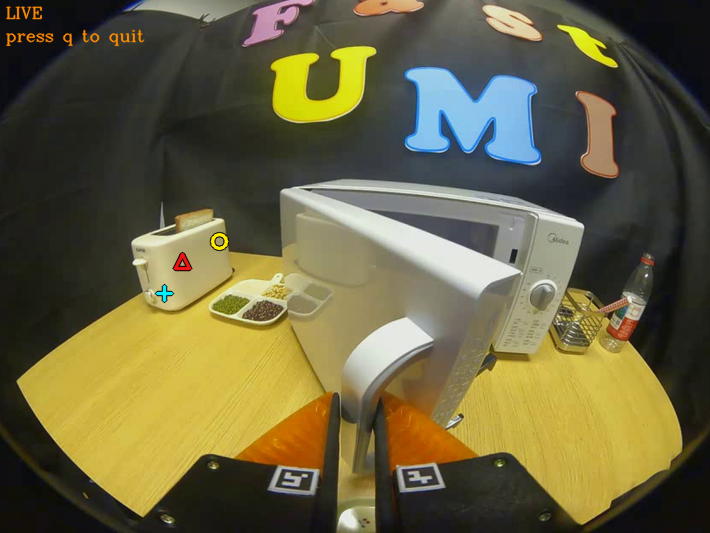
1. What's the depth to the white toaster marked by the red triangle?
0.443 meters
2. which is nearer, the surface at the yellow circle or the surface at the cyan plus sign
the surface at the cyan plus sign
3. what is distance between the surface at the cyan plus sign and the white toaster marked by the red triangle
0.075 meters
